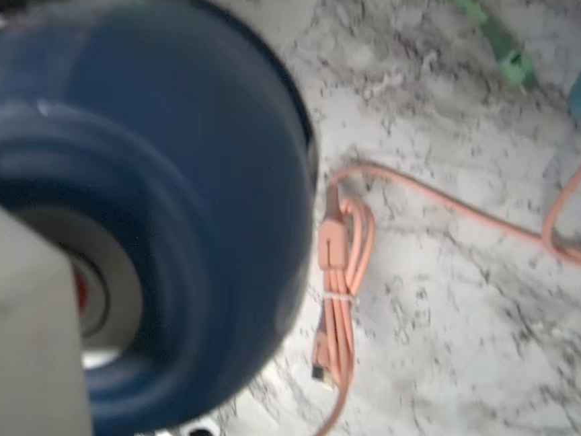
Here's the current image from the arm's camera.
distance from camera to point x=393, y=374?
The depth of point x=393, y=374 is 0.300 metres.

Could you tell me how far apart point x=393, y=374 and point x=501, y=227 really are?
Measured in 3D, the distance from point x=393, y=374 to point x=501, y=227 is 0.095 metres.

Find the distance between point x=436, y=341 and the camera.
In this image, the depth of point x=436, y=341 is roughly 0.296 metres.

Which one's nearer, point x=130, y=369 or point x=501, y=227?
From the camera's viewpoint, the closer of point x=130, y=369 and point x=501, y=227 is point x=130, y=369.

